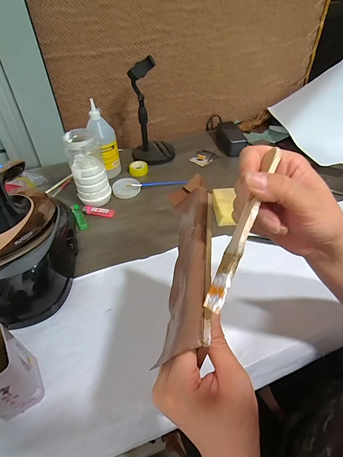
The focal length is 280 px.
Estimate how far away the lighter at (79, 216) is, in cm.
64.3
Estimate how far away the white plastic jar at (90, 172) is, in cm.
63.5
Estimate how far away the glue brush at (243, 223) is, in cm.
22.0
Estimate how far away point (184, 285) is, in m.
0.268
